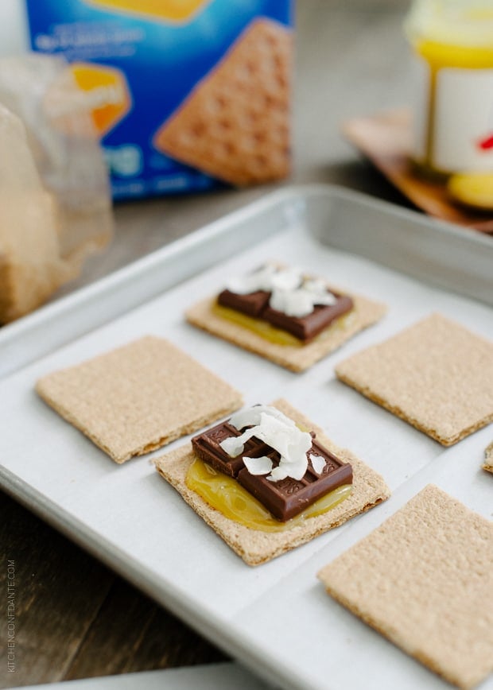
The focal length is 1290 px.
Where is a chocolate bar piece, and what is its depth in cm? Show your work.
Location: (265, 489)
Endpoints: (193, 446), (351, 482)
Apparent size = √((351 − 193)² + (482 − 446)²) = 162 px
Physical size ≈ 6.0 cm
Depth = focal length × physical size ÷ apparent size = 1290 × 6.0 ÷ 162 = 47.8 cm
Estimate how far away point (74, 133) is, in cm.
61.9
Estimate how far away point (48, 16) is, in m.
0.645
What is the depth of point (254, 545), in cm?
46.1
